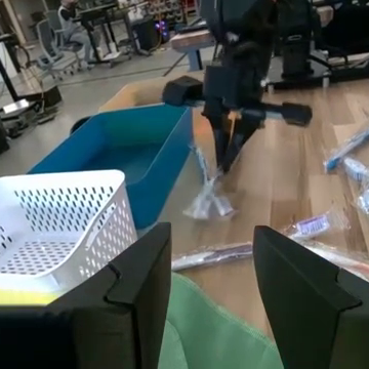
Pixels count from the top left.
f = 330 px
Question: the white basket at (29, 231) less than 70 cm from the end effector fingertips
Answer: yes

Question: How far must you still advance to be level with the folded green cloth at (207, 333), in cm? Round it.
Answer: 11

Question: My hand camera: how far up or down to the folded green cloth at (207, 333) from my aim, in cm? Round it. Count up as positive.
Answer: -14

